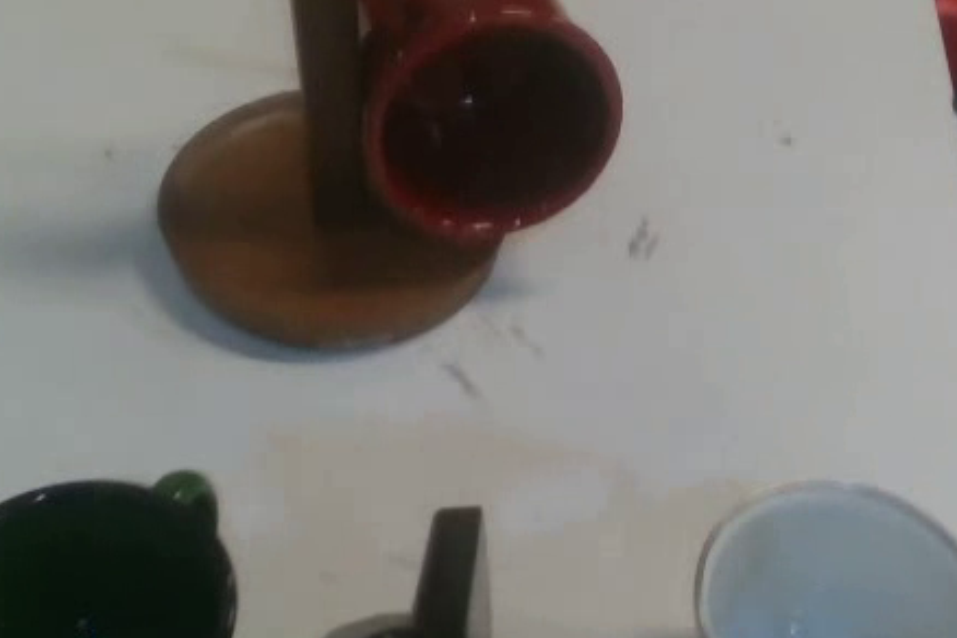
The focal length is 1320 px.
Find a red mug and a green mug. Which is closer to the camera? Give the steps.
Red mug: at (492, 99), depth ~ 56.6 cm
Green mug: at (84, 595), depth ~ 41.0 cm
Compare the depths: 41.0 < 56.6
Answer: green mug
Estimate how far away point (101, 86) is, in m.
0.627
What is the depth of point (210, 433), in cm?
49.5
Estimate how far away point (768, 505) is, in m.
0.391
